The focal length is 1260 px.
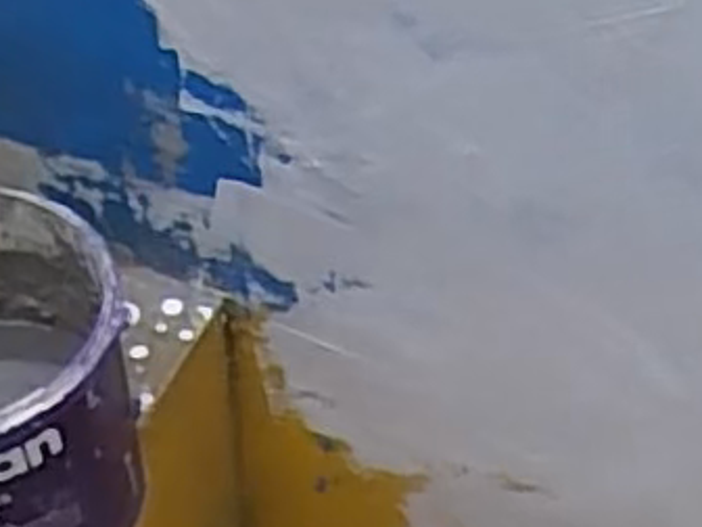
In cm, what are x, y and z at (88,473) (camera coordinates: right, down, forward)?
(-14.5, 11.6, 70.0)

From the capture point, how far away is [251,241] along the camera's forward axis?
0.874 m

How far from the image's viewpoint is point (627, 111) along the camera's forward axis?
0.678 m

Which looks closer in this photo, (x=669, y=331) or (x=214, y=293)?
(x=669, y=331)

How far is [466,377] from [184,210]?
22.6 centimetres

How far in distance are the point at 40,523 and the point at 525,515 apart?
1.367ft

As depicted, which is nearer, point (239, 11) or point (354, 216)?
point (239, 11)

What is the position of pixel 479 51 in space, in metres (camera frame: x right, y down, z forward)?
(0.070, -0.115, 0.688)

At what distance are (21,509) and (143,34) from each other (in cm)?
29.2

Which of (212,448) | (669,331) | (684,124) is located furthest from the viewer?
(212,448)

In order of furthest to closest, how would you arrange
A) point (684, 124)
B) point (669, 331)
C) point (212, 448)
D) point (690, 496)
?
point (212, 448)
point (690, 496)
point (669, 331)
point (684, 124)

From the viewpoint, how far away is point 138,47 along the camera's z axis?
2.580 ft

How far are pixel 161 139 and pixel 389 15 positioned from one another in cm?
21.0

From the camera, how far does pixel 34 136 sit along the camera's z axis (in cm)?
88.8

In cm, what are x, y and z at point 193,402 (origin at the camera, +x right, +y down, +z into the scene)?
(-12.2, 10.8, 97.8)

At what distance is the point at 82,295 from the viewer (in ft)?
2.536

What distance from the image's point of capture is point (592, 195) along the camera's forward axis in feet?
2.395

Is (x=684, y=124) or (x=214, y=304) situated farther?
(x=214, y=304)

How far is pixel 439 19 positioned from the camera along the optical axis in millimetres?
684

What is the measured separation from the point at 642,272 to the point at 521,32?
0.574 ft

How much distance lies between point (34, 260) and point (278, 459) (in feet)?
1.134

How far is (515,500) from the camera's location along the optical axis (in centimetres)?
96.3

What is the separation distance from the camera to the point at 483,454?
3.063 feet
